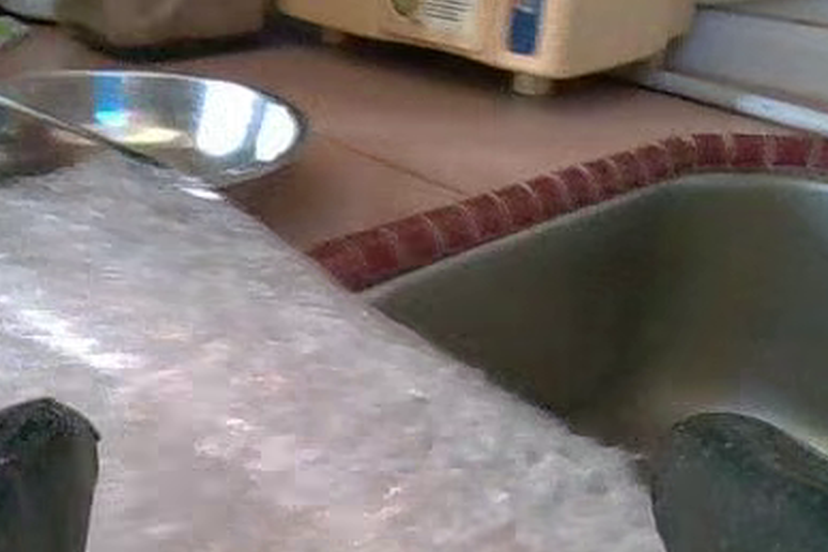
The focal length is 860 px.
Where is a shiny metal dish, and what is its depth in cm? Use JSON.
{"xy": [811, 307], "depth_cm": 41.7}
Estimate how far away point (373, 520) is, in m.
0.15
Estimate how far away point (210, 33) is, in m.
0.52
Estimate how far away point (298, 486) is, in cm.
15.8
